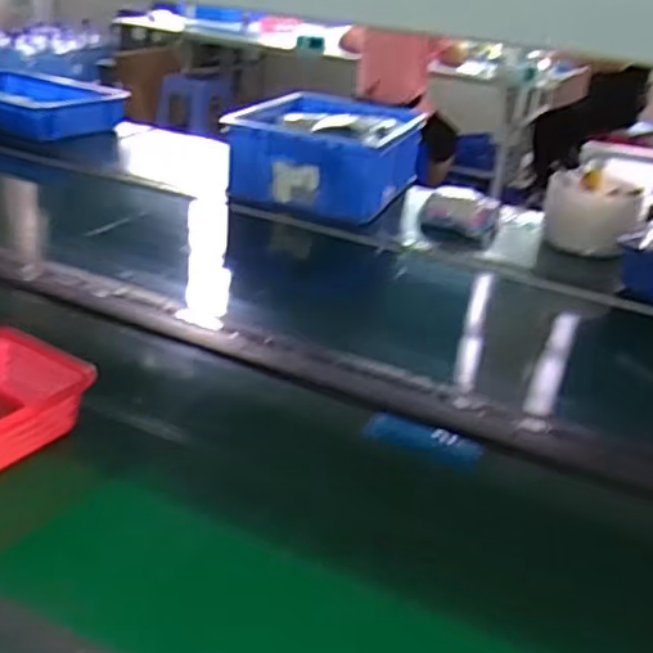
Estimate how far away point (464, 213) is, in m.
1.41
